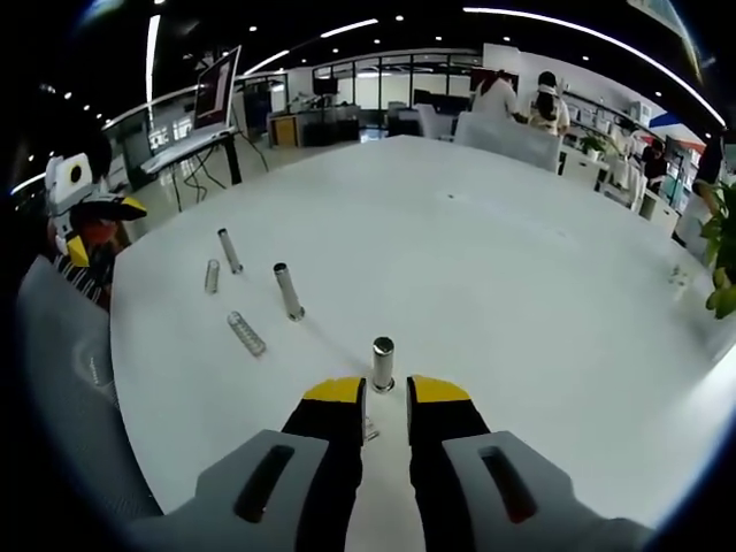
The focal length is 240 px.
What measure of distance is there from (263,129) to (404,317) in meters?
5.71

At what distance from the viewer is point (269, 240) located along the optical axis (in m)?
0.32

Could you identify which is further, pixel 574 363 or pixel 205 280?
pixel 205 280

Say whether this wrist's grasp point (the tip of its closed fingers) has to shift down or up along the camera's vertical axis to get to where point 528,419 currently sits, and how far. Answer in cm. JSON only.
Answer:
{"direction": "down", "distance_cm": 5.0}

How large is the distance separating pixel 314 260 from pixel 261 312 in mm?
93

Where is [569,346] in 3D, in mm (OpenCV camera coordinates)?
(190, 74, 177)

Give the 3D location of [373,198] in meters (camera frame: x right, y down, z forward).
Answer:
(-0.007, -0.132, 0.426)

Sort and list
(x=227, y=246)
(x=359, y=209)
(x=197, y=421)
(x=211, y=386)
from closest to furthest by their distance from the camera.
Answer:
(x=197, y=421)
(x=211, y=386)
(x=227, y=246)
(x=359, y=209)

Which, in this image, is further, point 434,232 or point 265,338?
point 434,232

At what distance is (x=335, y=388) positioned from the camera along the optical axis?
9.4 centimetres

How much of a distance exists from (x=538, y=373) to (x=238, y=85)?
6.19m

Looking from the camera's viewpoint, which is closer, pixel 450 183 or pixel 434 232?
pixel 434 232

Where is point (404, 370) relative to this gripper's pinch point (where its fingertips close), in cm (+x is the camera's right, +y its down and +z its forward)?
(1.7, 1.5, 5.1)

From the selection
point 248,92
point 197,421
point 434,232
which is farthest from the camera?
point 248,92

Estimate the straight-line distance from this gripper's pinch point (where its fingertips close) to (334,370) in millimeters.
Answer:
65

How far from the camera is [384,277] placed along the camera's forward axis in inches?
10.26

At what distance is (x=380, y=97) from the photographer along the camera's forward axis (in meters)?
4.22

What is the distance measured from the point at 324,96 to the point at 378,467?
5.24 meters

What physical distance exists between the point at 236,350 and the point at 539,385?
26.6cm

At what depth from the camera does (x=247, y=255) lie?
0.30 meters

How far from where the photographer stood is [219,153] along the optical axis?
3241 millimetres

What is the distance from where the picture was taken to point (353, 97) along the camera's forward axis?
4407 mm

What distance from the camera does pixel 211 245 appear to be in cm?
32.2

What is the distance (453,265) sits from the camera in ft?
0.91

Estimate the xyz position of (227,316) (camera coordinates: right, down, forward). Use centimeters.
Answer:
(-15.4, 4.6, 21.4)

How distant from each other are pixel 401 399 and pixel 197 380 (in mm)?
178

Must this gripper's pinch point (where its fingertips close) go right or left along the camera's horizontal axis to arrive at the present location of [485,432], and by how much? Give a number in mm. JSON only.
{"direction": "right", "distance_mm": 30}
